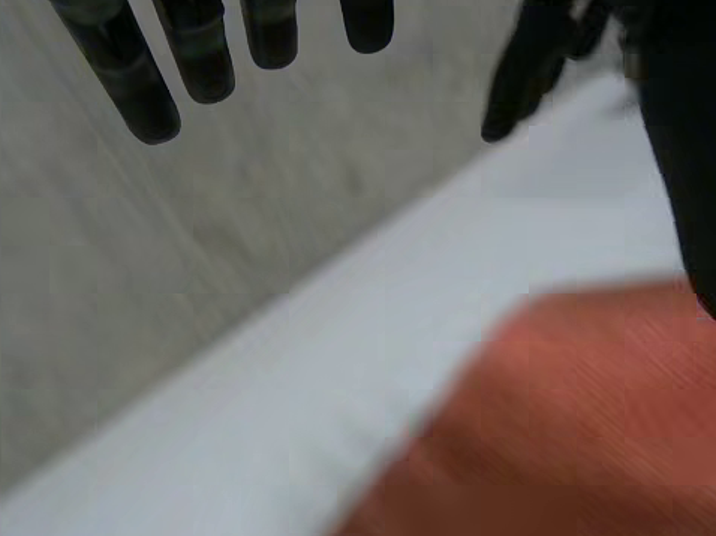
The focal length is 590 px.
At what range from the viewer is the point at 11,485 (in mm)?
602

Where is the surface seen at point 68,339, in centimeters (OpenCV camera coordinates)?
(-29.7, 7.3, 61.6)

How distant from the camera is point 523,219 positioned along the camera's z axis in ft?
1.660

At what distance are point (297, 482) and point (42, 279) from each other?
15.84 inches

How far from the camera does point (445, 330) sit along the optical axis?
40.2cm

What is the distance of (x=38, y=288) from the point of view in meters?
0.602

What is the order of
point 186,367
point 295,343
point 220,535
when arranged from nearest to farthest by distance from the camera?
point 220,535
point 295,343
point 186,367

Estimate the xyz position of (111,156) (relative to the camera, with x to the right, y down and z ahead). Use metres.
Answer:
(-0.255, -0.116, 0.623)

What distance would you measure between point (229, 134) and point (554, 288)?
436 millimetres

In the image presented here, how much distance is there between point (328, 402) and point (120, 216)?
353 millimetres

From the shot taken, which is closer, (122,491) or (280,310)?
(122,491)

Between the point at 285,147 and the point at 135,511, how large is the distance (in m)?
0.428

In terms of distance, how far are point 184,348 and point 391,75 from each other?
1.379 ft

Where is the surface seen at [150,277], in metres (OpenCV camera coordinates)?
(-0.224, 0.011, 0.647)

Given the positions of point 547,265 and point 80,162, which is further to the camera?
point 80,162

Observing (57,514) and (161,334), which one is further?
(161,334)

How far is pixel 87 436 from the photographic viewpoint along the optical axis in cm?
62.8

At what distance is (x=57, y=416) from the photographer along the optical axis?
61.6 centimetres

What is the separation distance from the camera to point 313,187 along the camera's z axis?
719 millimetres

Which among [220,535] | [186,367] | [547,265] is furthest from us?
[186,367]

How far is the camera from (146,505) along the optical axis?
416mm

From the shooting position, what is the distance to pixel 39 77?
0.592 meters

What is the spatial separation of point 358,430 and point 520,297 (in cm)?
13.7
